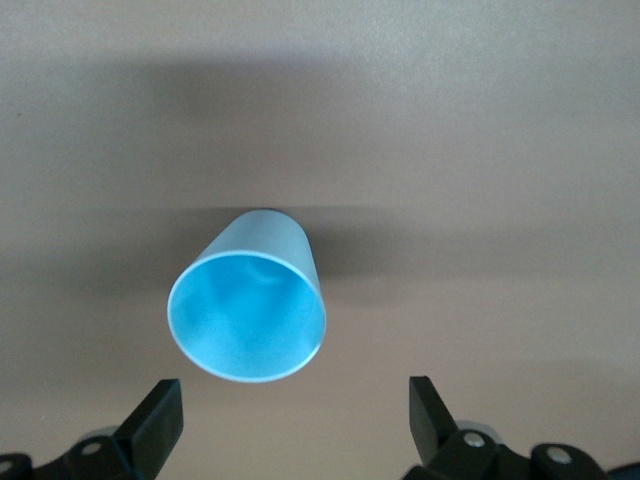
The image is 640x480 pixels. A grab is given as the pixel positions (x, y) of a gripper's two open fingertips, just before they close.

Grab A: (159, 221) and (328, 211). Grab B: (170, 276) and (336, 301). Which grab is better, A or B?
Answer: B

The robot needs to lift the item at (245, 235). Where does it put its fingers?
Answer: [[170, 270], [333, 313]]

